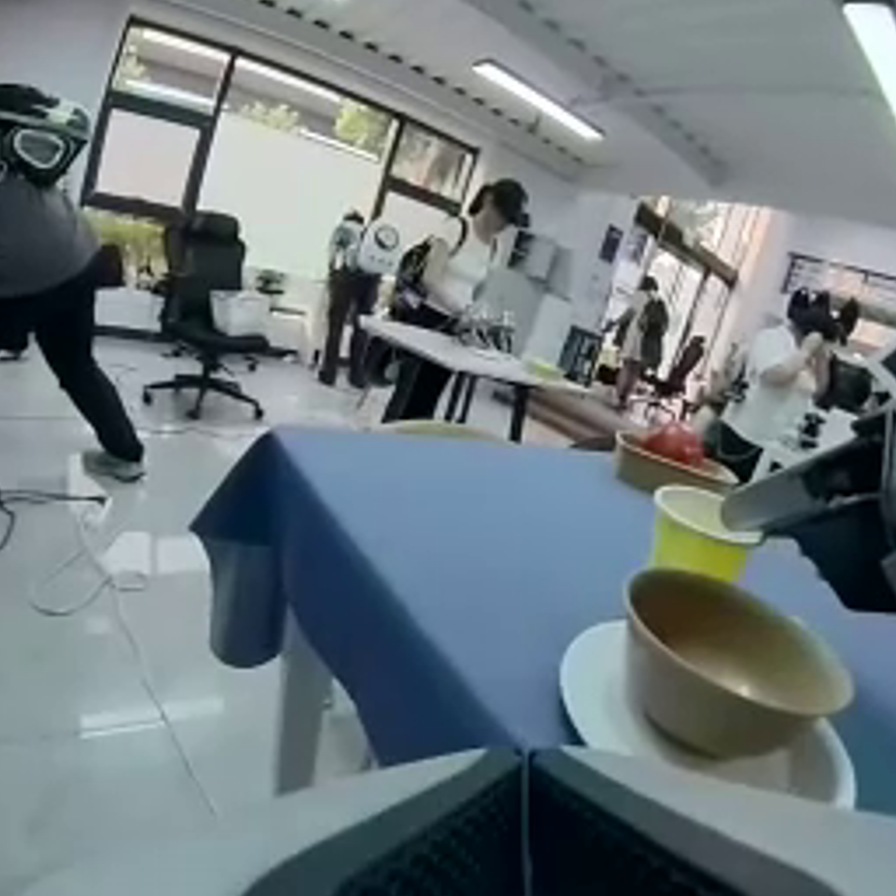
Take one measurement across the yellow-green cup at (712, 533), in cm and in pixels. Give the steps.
True size ≈ 6.7 cm
Endpoints: (654, 525), (758, 540)
Apparent size = √((758 - 654)² + (540 - 525)²) = 105 px
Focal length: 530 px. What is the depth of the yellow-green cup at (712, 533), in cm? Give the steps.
Depth = focal length × true size / apparent size = 530 × 6.7 / 105 = 33.8 cm
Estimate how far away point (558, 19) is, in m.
2.696
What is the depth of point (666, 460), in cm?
66.2
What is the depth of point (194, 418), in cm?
249.0
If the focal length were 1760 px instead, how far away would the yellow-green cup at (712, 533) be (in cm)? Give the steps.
Depth = focal length × true size / apparent size = 1760 × 6.7 / 105 = 112.3 cm
